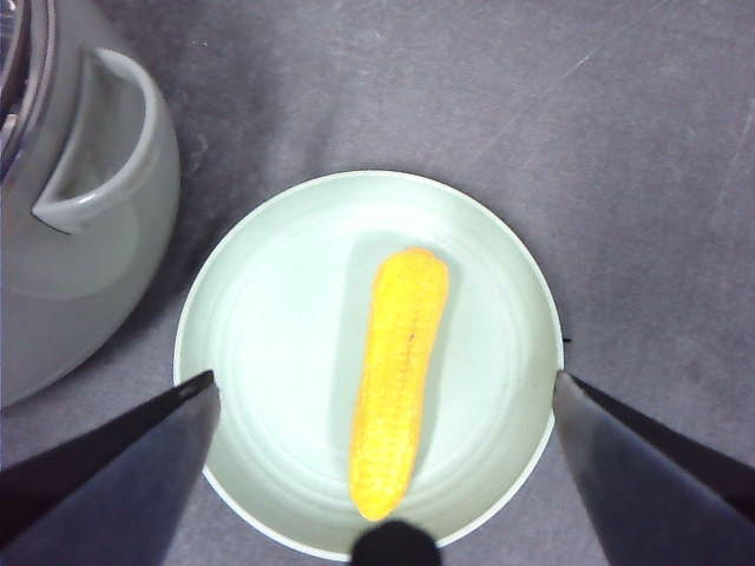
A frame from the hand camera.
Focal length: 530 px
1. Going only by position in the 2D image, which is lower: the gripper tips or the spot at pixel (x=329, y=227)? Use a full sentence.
In the 2D image, the gripper tips appear lower than the spot at pixel (x=329, y=227).
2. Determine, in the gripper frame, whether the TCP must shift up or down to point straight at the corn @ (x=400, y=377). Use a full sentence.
In the end effector's frame, the vertical direction toward the corn @ (x=400, y=377) is down.
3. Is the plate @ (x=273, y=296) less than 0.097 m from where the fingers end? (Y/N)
N
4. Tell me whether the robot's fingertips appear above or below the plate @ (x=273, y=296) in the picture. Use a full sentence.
In the picture, the robot's fingertips are below the plate @ (x=273, y=296).
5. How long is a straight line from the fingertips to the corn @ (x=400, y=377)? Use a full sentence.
Distance from the claw tips to the corn @ (x=400, y=377) is estimated at 0.124 m.
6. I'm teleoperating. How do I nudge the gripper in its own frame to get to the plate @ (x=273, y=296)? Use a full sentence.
The TCP reaches the plate @ (x=273, y=296) after a tool-frame translation of 0.065 m to the left, 0.045 m down and 0.165 m forward.
